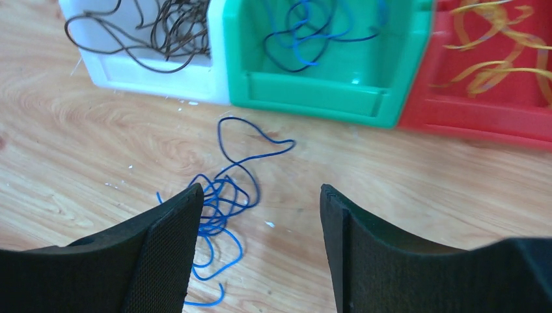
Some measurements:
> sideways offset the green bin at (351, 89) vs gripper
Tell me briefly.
Around 58 millimeters right.
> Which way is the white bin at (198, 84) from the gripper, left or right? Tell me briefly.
Pretty sure it's left.
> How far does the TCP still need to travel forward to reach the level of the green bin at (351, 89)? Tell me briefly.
73 millimeters more.
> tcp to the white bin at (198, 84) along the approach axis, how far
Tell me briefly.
Roughly 95 millimeters.
